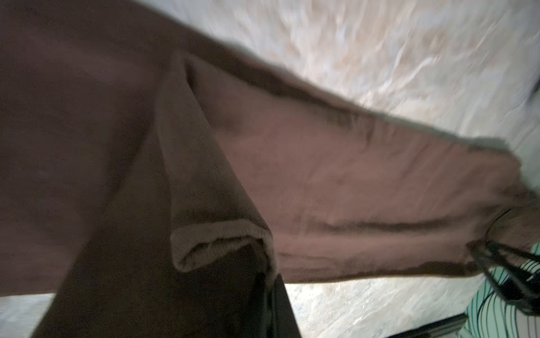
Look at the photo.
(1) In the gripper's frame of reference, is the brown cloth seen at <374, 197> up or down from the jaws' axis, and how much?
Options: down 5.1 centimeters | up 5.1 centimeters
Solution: down 5.1 centimeters
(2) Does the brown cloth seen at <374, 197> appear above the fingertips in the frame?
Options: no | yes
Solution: yes
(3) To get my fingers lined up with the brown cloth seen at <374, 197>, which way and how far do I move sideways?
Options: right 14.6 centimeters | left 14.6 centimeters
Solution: right 14.6 centimeters
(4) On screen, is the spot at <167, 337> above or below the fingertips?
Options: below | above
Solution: below
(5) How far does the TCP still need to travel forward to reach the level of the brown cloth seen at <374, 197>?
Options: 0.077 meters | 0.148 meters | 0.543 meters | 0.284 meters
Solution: 0.148 meters
